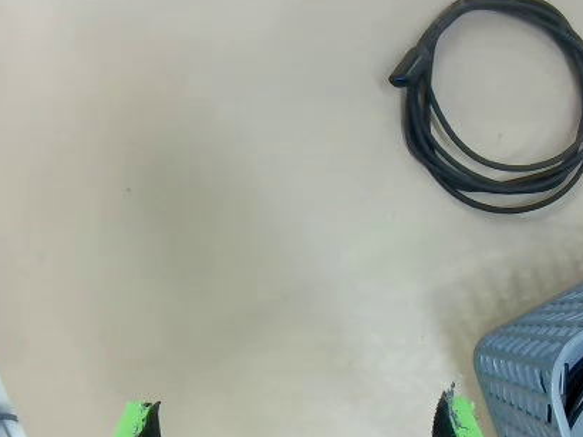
The vector from the coil seen at [509, 100] to the surface at [310, 399] has a length of 25.4 cm.
The vector from the surface at [88, 362] to the surface at [543, 76] has a length of 38.8 cm.
The vector from the surface at [403, 271] to the surface at [168, 43] has a length of 22.7 cm.
The vector from the surface at [81, 369] to the surface at [113, 256] has a length of 7.9 cm.
